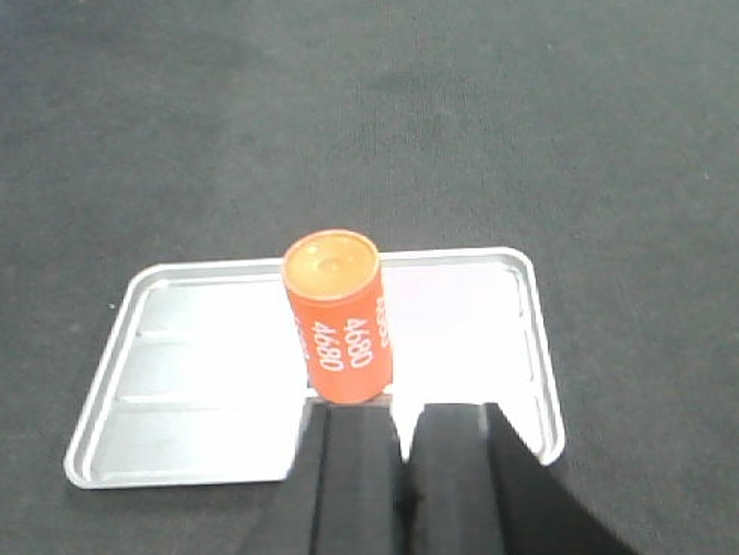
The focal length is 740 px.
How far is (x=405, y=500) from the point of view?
0.314 ft

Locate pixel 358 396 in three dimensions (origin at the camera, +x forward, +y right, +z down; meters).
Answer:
(0.379, -0.005, 0.060)

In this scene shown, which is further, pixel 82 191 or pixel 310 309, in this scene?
pixel 82 191

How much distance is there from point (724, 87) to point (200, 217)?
15.47 inches

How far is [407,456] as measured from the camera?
0.342ft

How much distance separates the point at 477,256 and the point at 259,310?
0.431ft

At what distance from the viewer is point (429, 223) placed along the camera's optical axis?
0.475 meters

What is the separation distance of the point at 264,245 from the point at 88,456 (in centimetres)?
16.2

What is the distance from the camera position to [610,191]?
0.481m

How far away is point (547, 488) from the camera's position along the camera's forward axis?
9.4 cm

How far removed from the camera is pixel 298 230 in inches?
18.90

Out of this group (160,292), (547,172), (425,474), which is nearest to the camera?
(425,474)

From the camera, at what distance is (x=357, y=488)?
3.75 inches

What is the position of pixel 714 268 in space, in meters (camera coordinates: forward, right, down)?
(0.428, 0.200, -0.005)

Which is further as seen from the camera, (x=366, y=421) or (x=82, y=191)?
(x=82, y=191)

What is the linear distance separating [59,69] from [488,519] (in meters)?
0.650

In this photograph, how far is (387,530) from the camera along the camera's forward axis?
8.9 centimetres

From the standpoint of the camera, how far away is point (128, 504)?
0.359 metres

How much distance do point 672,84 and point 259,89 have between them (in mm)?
320

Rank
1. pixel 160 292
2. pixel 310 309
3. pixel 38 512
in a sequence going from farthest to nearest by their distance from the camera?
pixel 160 292 > pixel 38 512 > pixel 310 309

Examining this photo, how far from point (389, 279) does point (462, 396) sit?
9.1cm

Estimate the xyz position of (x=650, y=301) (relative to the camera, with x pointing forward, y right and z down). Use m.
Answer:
(0.415, 0.158, 0.014)

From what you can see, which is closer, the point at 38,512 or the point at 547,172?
the point at 38,512
